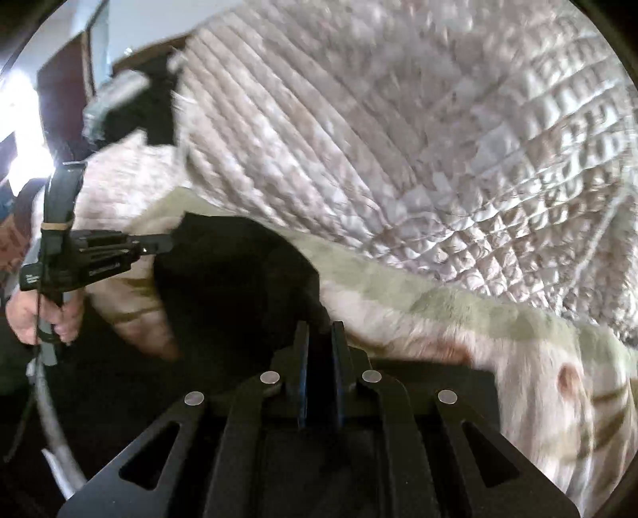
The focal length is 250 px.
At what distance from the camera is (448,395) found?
2.50 inches

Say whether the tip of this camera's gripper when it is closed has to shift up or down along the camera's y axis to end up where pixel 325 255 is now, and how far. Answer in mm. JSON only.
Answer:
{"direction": "up", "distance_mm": 53}

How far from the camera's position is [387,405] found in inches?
2.46

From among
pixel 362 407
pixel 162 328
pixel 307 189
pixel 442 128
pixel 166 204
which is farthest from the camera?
pixel 166 204

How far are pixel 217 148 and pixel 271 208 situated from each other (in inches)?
6.74

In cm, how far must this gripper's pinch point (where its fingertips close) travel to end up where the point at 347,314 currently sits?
15.0

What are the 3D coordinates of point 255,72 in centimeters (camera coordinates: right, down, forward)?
(-10.8, -34.0, 31.9)

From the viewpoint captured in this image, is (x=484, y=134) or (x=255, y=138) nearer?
(x=484, y=134)

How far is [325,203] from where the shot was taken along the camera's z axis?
36.9 cm

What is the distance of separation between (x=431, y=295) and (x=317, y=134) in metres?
0.280

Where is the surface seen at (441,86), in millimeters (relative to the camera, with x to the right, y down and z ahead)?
(140, -204, 193)

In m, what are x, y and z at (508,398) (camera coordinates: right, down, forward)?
(0.197, 0.135, 0.167)

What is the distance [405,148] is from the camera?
273mm

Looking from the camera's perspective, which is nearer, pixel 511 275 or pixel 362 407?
pixel 362 407

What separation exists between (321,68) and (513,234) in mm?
356

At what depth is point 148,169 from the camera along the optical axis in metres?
0.417

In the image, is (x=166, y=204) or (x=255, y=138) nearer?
(x=255, y=138)

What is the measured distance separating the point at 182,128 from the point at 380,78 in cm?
41.7

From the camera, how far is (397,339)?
0.248 meters

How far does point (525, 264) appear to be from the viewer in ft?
0.860

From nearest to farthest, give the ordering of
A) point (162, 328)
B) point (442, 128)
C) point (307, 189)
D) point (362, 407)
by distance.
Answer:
point (362, 407) → point (442, 128) → point (162, 328) → point (307, 189)

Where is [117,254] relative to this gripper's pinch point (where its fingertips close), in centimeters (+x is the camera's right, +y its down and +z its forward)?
(-16.9, -4.7, 2.6)

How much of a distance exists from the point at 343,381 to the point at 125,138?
0.633 metres

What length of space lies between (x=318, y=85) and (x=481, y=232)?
31.1 cm

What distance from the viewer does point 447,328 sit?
0.801 ft

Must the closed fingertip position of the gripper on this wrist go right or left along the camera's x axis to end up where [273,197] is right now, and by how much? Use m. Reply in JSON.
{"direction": "left", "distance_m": 0.076}

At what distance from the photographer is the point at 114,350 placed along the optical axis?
219 mm
